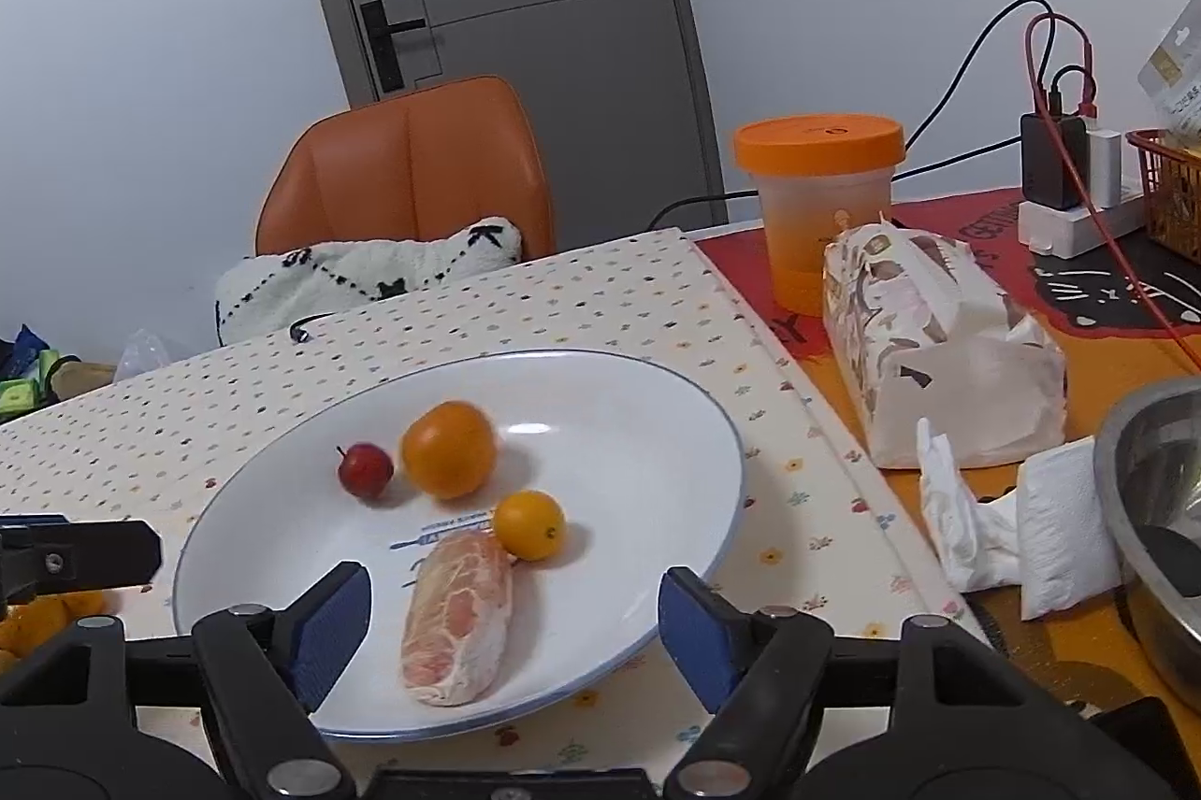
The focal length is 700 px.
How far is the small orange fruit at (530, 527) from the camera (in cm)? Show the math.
True size ≈ 2.6 cm
Opposite edges: (514, 493), (547, 560)
Size in the image = √((547 − 514)² + (560 − 493)²) = 75 px
Distance from the camera = focal length × true size / size in the image = 700 × 2.6 / 75 = 24.3 cm
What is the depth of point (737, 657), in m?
0.09
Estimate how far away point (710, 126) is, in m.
1.67
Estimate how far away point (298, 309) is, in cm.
91.0
